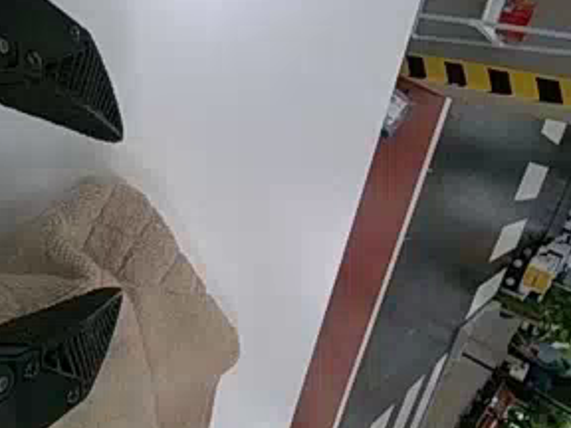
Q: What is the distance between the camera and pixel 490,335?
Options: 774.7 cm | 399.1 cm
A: 774.7 cm
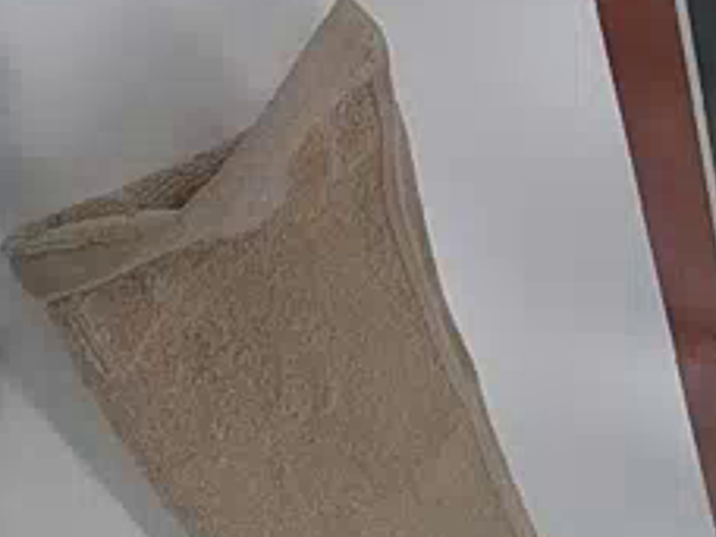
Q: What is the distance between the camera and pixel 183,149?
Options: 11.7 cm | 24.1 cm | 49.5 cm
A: 24.1 cm
